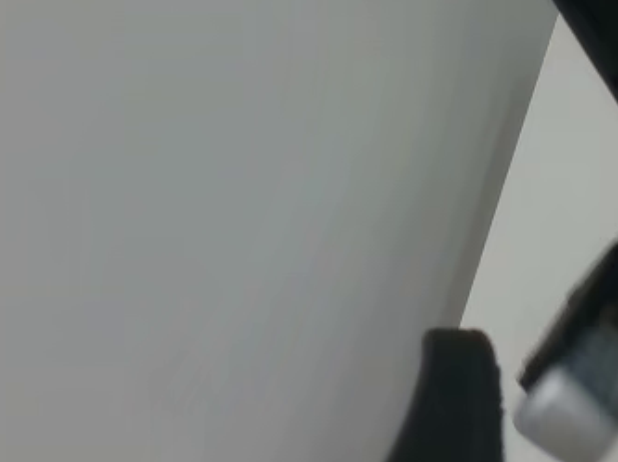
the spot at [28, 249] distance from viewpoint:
0.66 metres
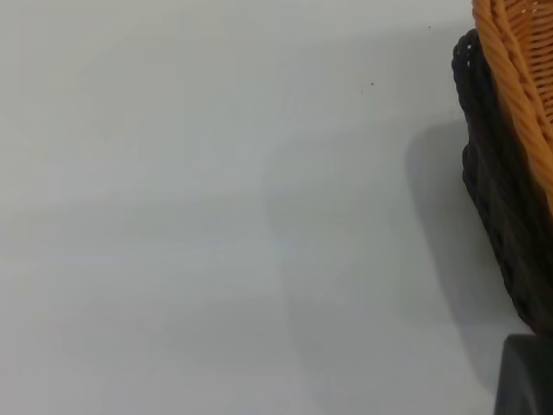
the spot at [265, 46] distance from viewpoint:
0.55 metres
